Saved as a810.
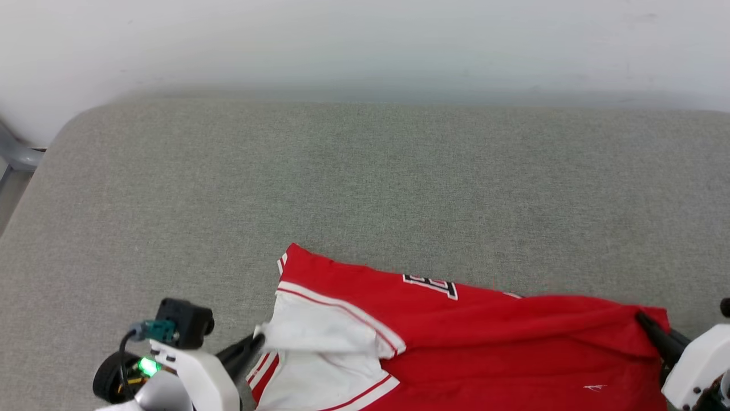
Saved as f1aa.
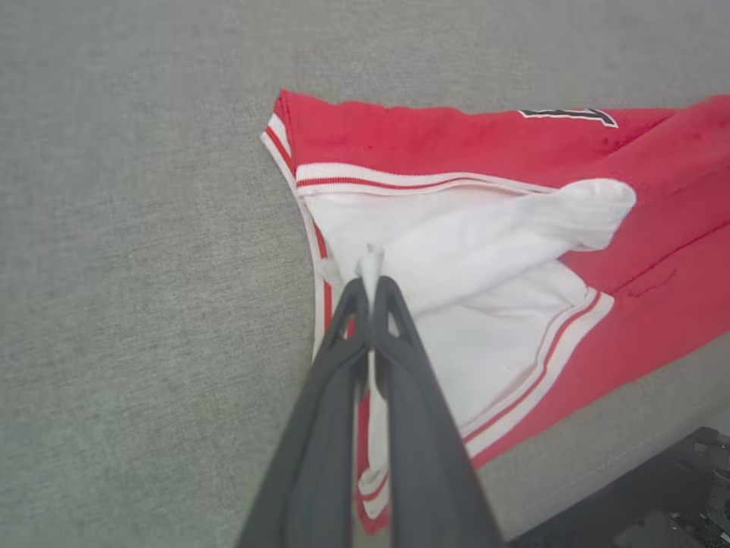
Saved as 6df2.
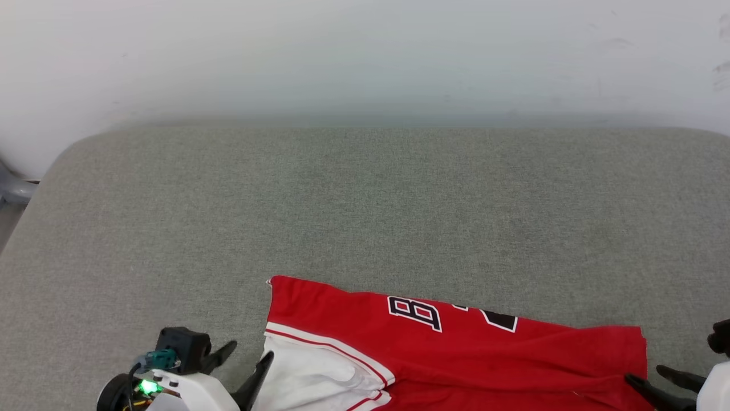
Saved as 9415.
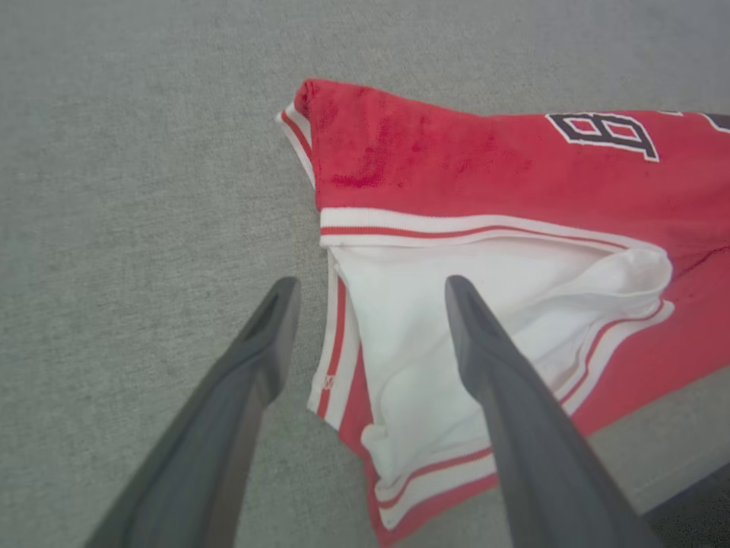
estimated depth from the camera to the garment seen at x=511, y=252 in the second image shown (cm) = 17.7
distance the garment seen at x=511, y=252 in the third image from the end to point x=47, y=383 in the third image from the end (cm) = 21.6
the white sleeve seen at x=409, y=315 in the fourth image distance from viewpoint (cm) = 15.8
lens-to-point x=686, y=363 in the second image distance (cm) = 22.2
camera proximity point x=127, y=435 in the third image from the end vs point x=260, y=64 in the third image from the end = point x=127, y=435 in the third image from the end
